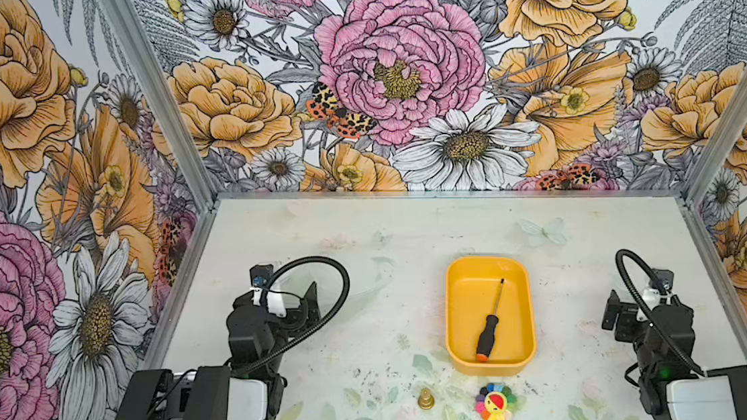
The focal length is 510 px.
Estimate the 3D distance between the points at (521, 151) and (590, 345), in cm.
46.6
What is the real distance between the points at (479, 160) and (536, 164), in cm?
13.7
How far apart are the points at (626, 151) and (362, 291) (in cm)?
69.0
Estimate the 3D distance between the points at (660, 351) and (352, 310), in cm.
57.4
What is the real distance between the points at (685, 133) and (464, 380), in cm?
74.7
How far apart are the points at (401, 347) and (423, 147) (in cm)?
46.5
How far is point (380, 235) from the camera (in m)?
1.163
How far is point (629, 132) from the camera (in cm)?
114.7
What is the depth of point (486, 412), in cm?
89.0
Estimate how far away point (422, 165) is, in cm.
121.1
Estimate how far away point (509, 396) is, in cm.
90.2
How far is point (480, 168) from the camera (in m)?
1.228
